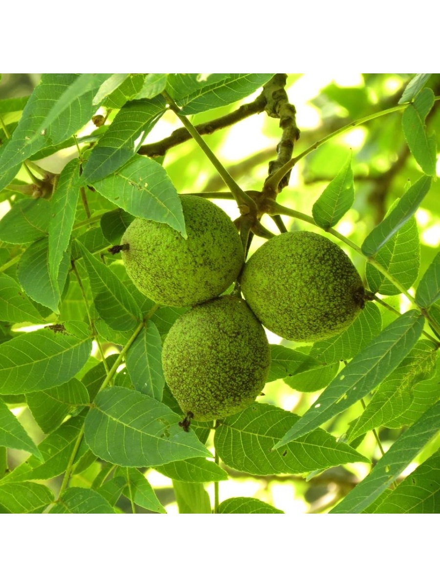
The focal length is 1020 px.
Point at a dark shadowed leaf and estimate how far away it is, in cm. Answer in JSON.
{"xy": [362, 373], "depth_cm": 39.1}
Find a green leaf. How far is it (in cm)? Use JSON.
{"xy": [266, 431], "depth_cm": 45.9}
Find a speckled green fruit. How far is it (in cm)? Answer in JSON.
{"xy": [216, 358], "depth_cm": 43.3}
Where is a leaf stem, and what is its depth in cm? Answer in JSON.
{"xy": [351, 125], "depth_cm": 47.3}
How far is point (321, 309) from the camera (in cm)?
43.8
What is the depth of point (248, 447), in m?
0.462
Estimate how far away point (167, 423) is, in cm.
42.2
